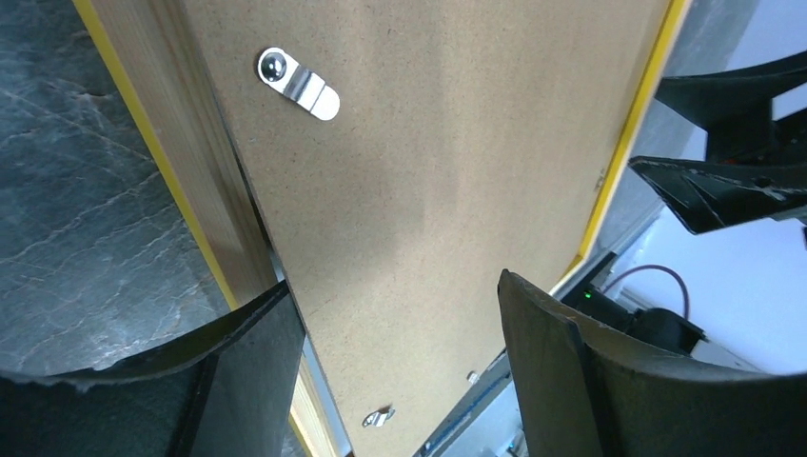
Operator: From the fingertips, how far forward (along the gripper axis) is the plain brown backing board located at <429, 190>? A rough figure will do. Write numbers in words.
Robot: Forty-one millimetres.
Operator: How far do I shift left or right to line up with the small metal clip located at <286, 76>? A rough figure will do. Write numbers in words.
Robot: Left twenty-nine millimetres.
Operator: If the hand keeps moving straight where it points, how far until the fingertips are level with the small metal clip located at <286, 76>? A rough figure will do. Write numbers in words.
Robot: Fourteen millimetres.
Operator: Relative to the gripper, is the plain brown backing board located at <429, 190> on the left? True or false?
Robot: False.
